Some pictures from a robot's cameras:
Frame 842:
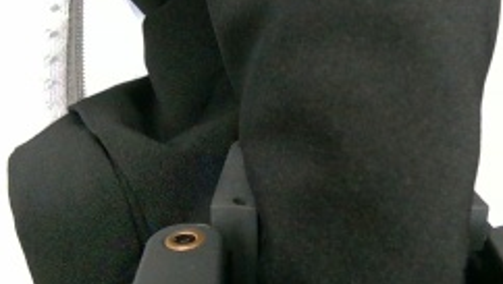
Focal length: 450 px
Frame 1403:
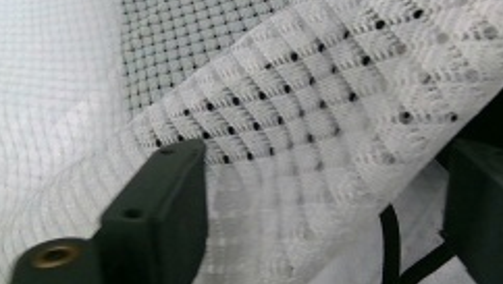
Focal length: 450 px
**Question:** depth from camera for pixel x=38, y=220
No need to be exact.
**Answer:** Close to 194 millimetres.

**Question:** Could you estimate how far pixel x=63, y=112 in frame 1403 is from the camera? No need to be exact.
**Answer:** Roughly 234 millimetres.

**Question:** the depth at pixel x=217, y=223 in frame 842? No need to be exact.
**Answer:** 77 millimetres.

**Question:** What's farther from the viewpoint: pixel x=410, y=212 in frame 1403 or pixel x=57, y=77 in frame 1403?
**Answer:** Pixel x=57, y=77 in frame 1403 is farther.

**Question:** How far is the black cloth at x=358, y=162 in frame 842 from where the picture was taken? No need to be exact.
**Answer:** The black cloth at x=358, y=162 in frame 842 sits about 66 millimetres away.

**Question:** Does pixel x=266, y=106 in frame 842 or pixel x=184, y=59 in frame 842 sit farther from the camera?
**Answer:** Probably pixel x=184, y=59 in frame 842.

